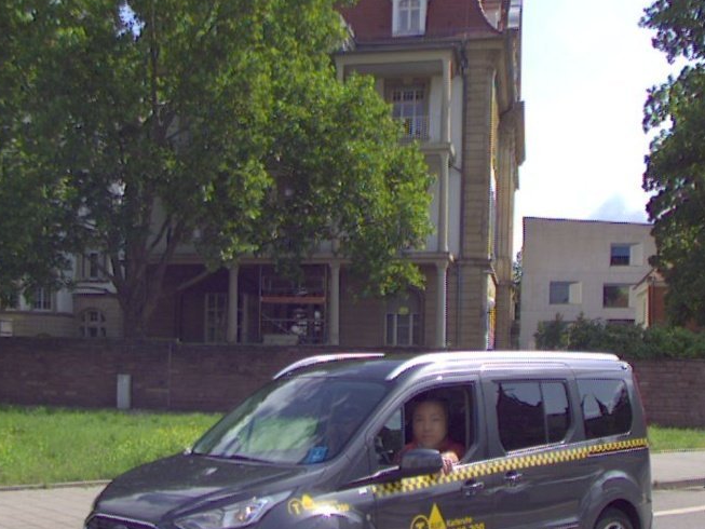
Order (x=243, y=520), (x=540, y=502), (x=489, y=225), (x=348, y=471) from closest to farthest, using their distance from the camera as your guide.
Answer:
(x=243, y=520) < (x=348, y=471) < (x=540, y=502) < (x=489, y=225)

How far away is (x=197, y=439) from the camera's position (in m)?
7.55

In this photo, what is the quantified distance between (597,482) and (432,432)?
4.69 ft

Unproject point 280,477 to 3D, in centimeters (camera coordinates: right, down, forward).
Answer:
(-43, 120, 618)

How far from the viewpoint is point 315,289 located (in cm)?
4834

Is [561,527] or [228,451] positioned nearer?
[228,451]

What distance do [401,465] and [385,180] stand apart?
1305 inches

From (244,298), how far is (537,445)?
3895cm

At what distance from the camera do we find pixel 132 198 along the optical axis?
38.1m

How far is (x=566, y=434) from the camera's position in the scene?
805 cm

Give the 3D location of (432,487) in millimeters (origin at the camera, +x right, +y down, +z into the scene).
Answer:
(507, 1368, 6795)

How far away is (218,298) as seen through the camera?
46.5 meters

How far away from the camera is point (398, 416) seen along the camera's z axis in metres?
8.26

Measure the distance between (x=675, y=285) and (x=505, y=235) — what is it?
14509mm

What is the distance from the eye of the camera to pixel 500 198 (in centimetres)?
5869

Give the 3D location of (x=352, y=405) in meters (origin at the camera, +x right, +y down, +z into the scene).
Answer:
(0.00, 1.03, 8.07)

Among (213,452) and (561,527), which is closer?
(213,452)

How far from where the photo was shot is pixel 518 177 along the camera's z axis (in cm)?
7224

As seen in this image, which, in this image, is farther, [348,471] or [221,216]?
[221,216]

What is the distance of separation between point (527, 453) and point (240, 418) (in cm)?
204

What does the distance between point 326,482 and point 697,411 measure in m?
31.4

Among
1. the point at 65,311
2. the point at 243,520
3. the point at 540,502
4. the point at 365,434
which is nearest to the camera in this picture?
the point at 243,520

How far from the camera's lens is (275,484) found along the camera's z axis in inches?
242
